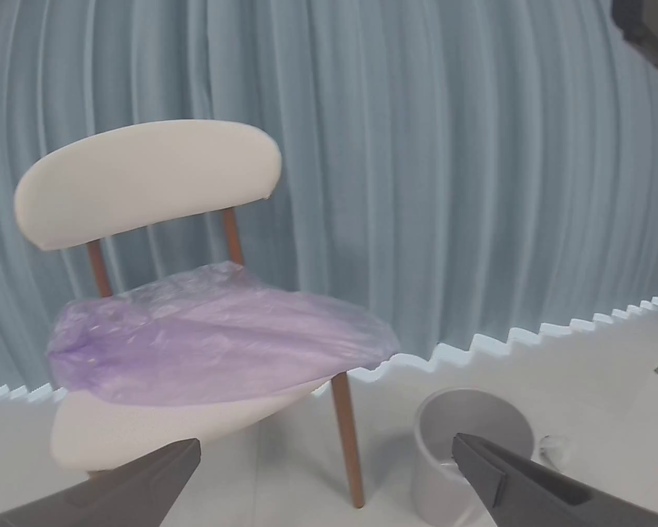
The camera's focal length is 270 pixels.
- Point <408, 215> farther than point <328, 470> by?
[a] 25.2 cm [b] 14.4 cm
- [a] 25.2 cm
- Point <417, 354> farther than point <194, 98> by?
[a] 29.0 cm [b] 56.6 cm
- [a] 29.0 cm
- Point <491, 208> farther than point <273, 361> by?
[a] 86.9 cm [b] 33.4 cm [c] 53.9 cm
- [c] 53.9 cm
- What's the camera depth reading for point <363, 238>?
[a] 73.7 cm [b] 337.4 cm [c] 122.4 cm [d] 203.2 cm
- [a] 73.7 cm
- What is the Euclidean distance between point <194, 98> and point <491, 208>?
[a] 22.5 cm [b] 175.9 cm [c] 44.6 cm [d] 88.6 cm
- [d] 88.6 cm
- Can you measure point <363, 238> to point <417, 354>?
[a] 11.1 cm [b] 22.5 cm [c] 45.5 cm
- [c] 45.5 cm
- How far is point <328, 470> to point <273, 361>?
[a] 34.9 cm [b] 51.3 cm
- [b] 51.3 cm
